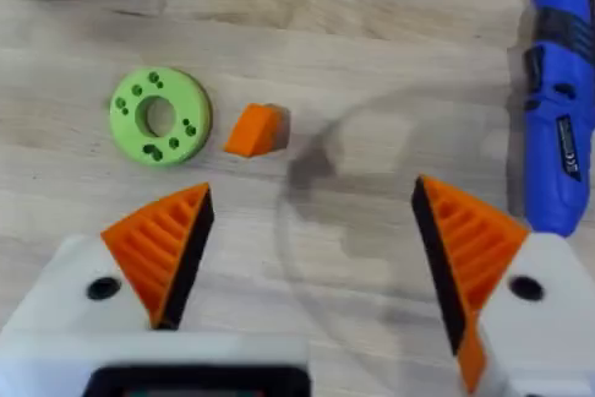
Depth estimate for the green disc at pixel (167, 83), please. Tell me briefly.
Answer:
I'd say 15.6 inches.
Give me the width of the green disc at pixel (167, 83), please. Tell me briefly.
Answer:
Roughly 3.6 inches.
